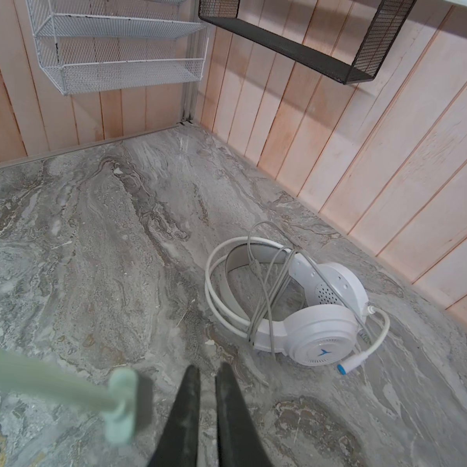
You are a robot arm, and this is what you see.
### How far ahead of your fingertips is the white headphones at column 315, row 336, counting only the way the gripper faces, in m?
about 0.153 meters

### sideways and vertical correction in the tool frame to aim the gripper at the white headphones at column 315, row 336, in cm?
right 12.7 centimeters / down 15.2 centimeters

